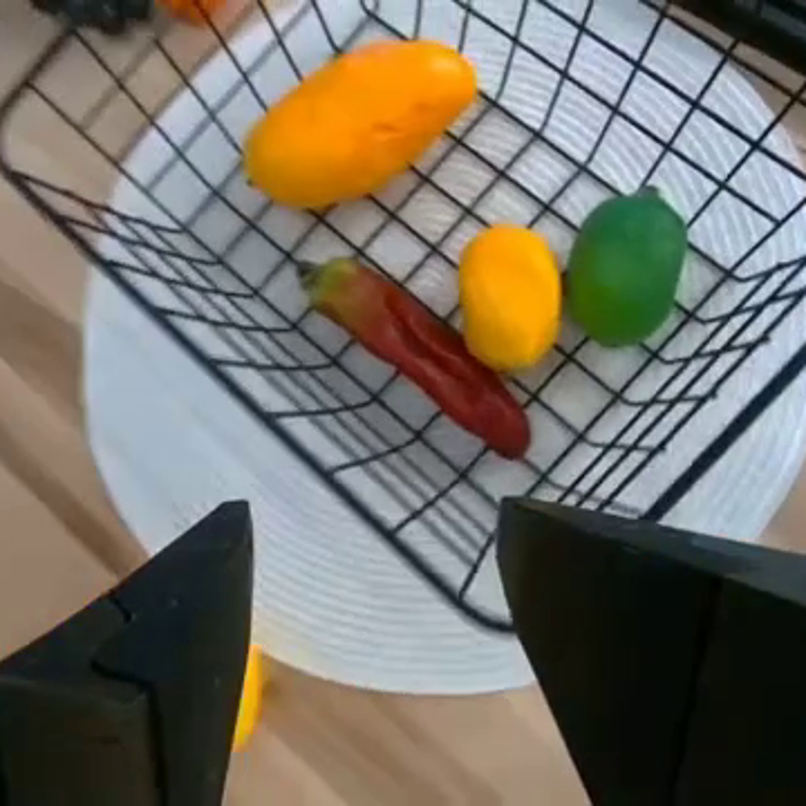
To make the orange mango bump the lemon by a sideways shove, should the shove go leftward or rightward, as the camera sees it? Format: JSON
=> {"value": "rightward"}
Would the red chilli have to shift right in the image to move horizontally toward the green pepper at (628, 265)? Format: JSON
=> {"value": "yes"}
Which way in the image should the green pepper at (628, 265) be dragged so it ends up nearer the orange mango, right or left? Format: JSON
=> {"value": "left"}
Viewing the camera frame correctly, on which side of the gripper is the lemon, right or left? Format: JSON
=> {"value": "right"}
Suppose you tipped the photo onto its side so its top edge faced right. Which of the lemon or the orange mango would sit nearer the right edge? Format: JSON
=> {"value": "the orange mango"}
